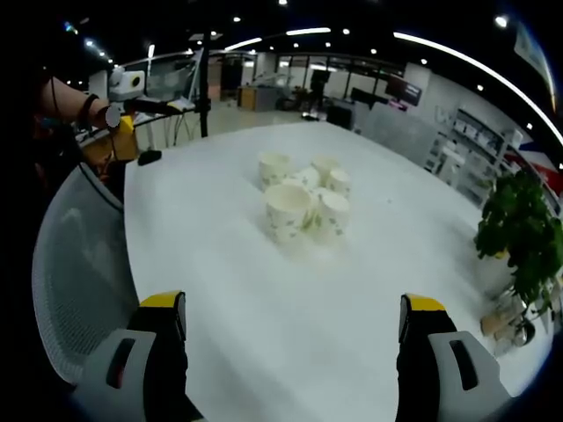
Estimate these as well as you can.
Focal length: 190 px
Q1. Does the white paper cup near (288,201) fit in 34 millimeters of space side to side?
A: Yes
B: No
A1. B

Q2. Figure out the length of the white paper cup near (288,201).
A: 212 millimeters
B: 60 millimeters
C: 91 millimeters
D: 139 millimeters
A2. C

